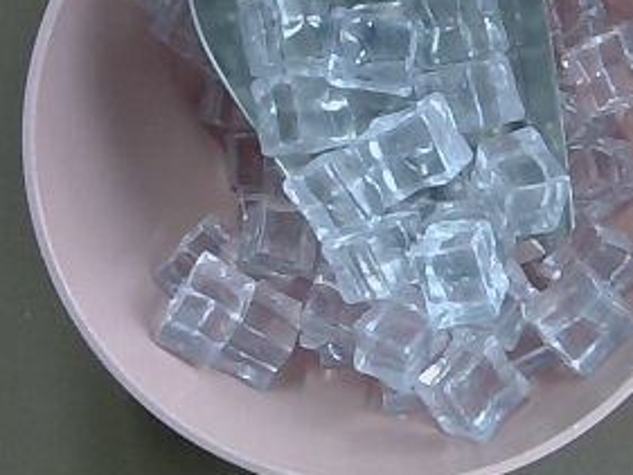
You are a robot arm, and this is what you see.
3D dist the spot at (x=25, y=287) to the pink bowl at (x=125, y=154) ... 9.0 centimeters.
depth reading for the pink bowl at (x=125, y=154) ... 34.3 centimeters.
the spot at (x=25, y=287) distance to camera ... 40.5 centimeters.
distance camera to the spot at (x=494, y=460) ... 29.6 centimeters.
which farther the spot at (x=1, y=70) or the spot at (x=505, y=124) ... The spot at (x=1, y=70).
